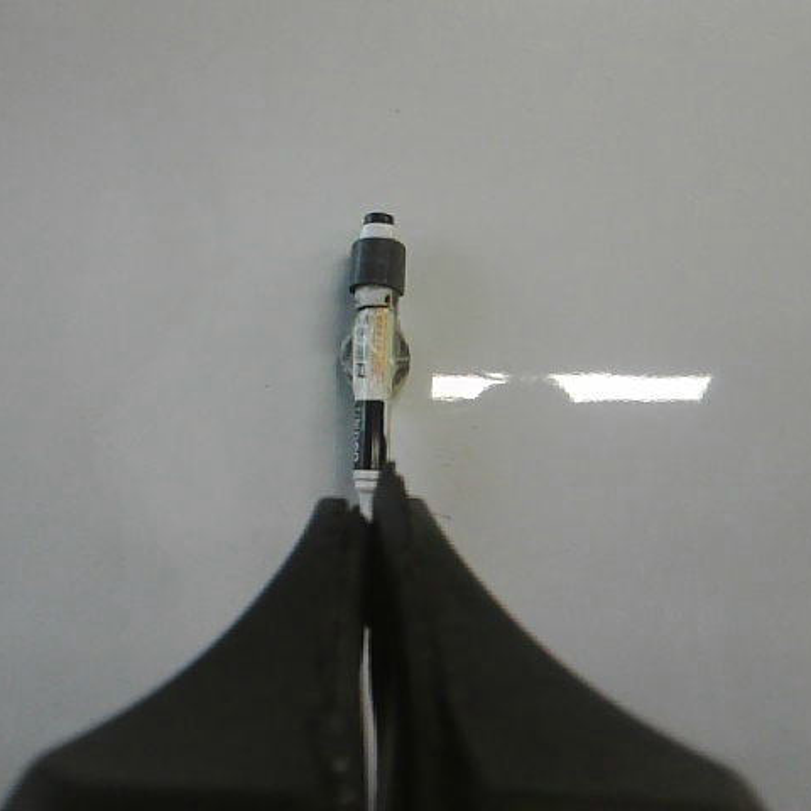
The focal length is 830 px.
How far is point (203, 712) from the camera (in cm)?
6.6
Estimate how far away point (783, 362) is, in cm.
36.4
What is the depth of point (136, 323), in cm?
36.7
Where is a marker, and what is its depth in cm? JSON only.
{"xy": [375, 353], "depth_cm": 34.2}
